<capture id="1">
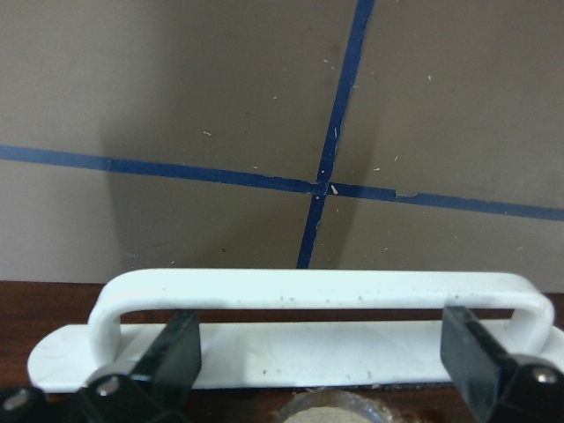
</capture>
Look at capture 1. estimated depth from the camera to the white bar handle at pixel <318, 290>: 14.2 centimetres
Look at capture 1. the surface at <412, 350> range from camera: 17.8 centimetres
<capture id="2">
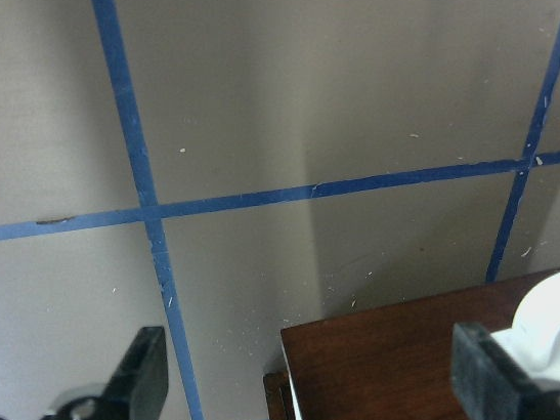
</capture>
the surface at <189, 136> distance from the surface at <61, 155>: 6.7 centimetres
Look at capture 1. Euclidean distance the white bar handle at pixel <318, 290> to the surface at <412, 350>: 6.5 centimetres
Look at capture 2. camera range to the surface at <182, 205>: 27.8 centimetres
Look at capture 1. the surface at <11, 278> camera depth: 30.3 centimetres
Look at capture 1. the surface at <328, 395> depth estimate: 16.7 centimetres
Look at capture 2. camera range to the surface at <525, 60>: 26.7 centimetres
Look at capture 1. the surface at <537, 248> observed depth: 32.6 centimetres
